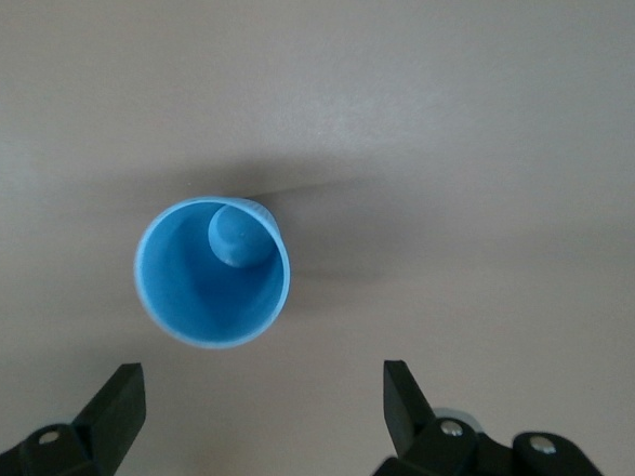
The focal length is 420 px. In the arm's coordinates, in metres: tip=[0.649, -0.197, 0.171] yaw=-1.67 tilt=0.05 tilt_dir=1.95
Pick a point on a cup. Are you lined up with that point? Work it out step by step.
Cup: pixel (214, 270)
Going straight down, the gripper lands at: (276, 308)
Offset right in the picture ≈ -0.054 m
Offset up in the picture ≈ -0.002 m
Picture right, in the arm's axes = (cos(yaw), sin(yaw)) = (cos(-1.67), sin(-1.67)) = (-0.099, -0.995)
Picture up, in the arm's axes = (-sin(yaw), cos(yaw)) = (0.995, -0.099)
Move = offset right * picture right + offset up * picture up = -0.054 * (-0.099, -0.995) + (-0.002) * (0.995, -0.099) = (0.003, 0.054) m
Target = tip + move = (0.649, -0.197) + (0.003, 0.054) = (0.652, -0.143) m
Distance to move = sqrt(0.003^2 + 0.054^2) = 0.054 m
Lined up (within 0.02 m)? 0.054 >= 0.02, so no
